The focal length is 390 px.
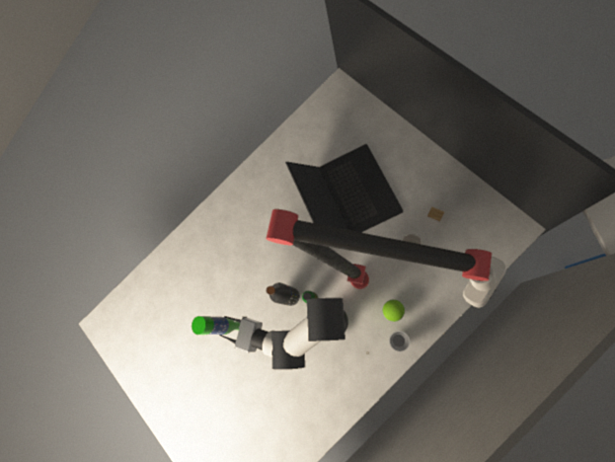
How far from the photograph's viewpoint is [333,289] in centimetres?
157.6

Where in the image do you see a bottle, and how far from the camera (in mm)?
(213, 325), 1268 mm

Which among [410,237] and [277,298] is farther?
[410,237]

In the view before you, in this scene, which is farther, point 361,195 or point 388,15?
point 361,195

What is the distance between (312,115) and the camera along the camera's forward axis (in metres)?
1.775

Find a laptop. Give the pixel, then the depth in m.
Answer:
(346,191), 1.647 m

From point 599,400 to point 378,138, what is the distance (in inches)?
68.83

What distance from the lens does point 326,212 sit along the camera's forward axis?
1.545 metres

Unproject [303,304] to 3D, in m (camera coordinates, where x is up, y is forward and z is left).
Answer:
(-0.297, 1.585, 0.016)

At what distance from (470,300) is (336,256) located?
14.46 inches

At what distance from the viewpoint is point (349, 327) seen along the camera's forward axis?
5.020 ft

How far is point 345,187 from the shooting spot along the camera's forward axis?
165.3cm

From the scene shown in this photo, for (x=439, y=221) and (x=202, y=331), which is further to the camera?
(x=439, y=221)

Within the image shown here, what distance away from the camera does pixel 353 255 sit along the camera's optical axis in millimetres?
1592

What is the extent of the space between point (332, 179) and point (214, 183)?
1274 mm

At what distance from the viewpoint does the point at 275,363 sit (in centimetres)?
116.4

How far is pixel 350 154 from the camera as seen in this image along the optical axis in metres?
1.682

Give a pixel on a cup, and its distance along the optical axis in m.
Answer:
(399, 341), 1.480 m

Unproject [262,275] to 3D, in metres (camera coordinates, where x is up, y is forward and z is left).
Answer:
(-0.189, 1.646, 0.190)

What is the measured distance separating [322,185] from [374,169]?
230mm
